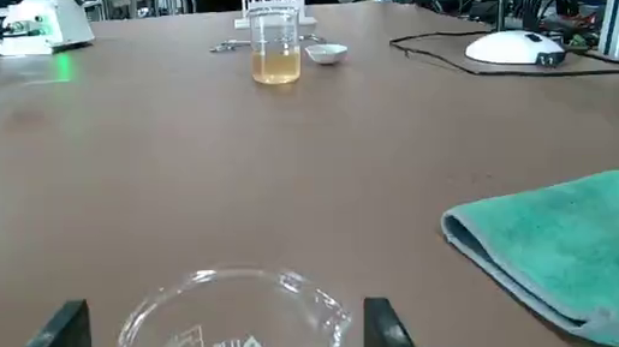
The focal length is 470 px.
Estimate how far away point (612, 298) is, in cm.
21.3
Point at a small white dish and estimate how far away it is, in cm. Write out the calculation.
Location: (328, 54)
Edges: (308, 54), (345, 54)
Size in the image = 345 - 308 = 37 px
Actual size ≈ 5.9 cm
Distance from the camera = focal length · actual size / size in the image = 470 · 5.9 / 37 = 74.9 cm
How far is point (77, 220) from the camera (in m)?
0.33
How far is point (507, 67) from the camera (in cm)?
67.5
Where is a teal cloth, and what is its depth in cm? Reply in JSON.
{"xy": [560, 244], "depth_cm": 24.7}
